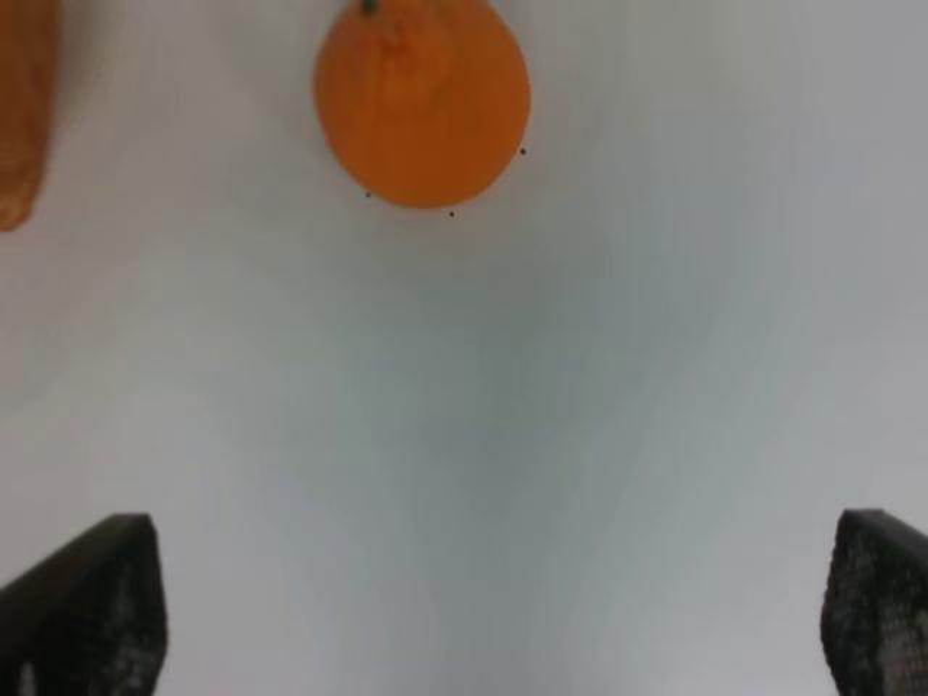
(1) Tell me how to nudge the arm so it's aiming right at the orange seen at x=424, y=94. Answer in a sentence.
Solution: Relative to where the gripper currently aims, the orange seen at x=424, y=94 lies 1.7 centimeters to the left and 4.0 centimeters up.
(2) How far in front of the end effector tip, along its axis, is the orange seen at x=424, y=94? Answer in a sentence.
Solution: In the gripper's forward direction, the gap from the tips to the orange seen at x=424, y=94 measures 22.2 centimeters.
